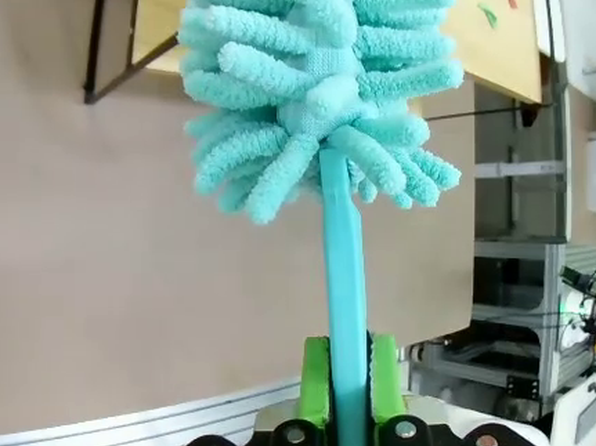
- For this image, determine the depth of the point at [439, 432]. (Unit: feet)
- 0.3 ft
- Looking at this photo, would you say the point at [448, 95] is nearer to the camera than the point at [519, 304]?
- Yep
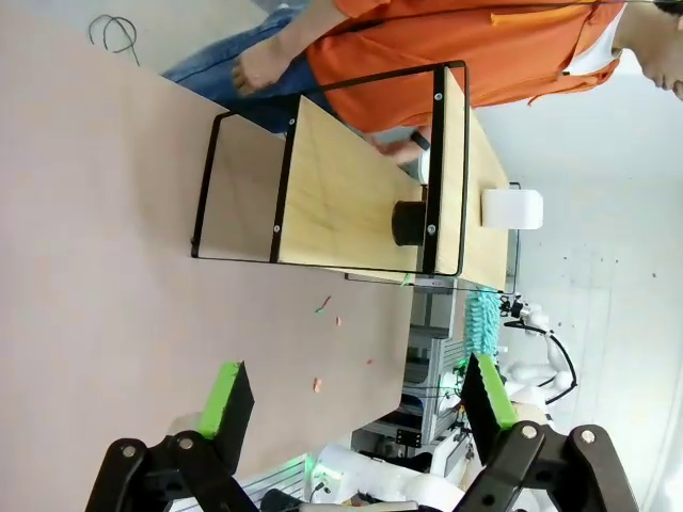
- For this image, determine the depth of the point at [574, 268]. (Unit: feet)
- 10.6 ft
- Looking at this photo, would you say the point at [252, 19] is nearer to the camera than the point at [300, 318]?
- Nope
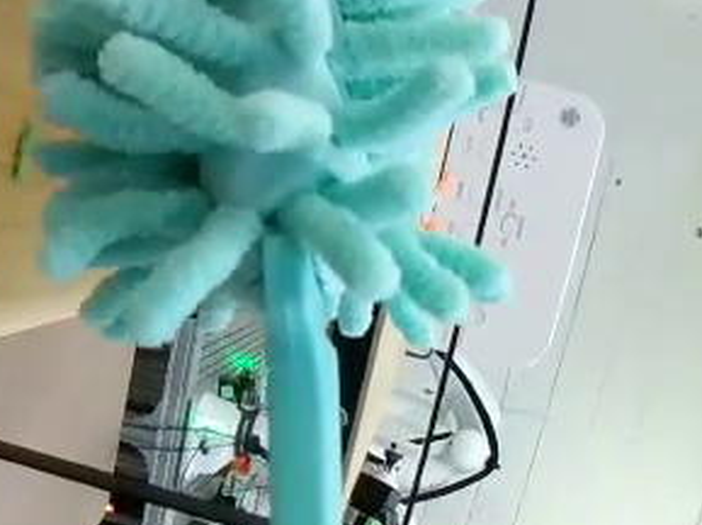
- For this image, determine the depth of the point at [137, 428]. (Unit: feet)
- 6.9 ft
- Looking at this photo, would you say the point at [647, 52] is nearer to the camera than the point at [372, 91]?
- Nope
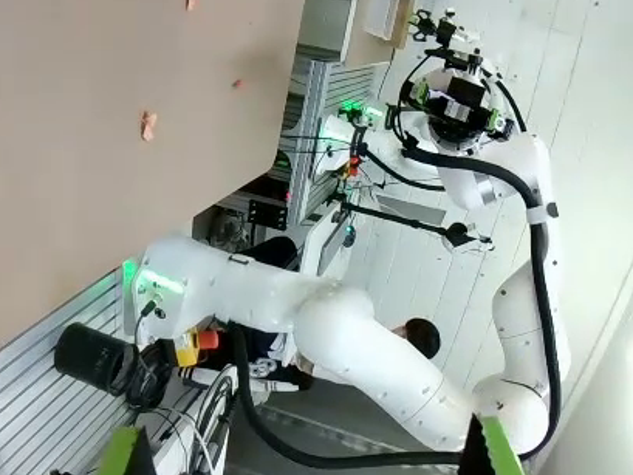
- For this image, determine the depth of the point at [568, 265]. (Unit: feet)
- 11.9 ft
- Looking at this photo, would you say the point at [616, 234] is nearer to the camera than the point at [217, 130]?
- Nope
